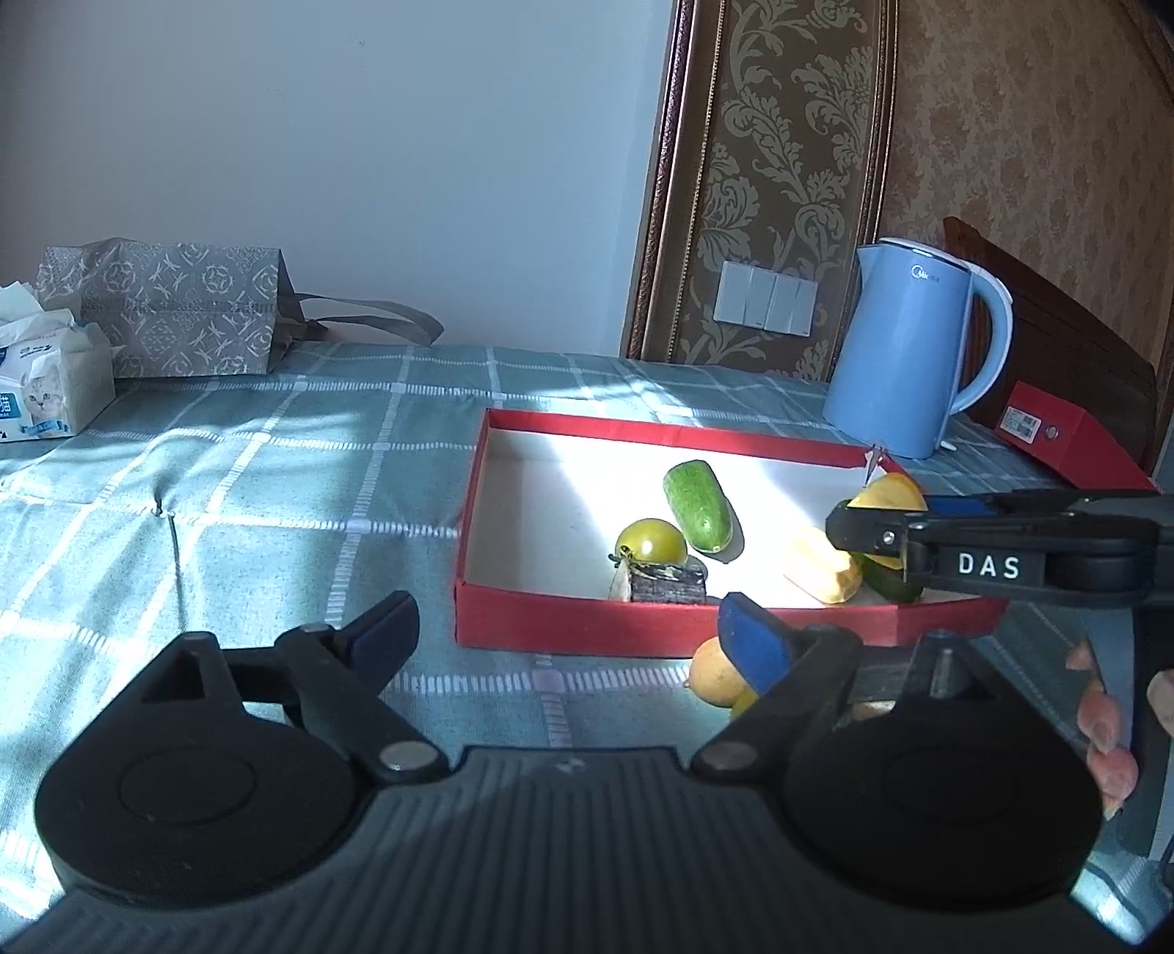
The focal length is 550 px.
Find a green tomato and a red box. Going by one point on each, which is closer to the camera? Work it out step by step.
Green tomato: pixel (650, 541), depth ~ 24.8 cm
Red box: pixel (556, 485), depth ~ 34.1 cm
Compare the depths: 24.8 < 34.1
Closer to the camera: green tomato
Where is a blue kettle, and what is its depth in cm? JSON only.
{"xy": [894, 395], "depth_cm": 51.2}
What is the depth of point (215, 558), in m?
0.226
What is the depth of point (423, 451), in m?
0.364
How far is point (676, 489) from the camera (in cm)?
31.1
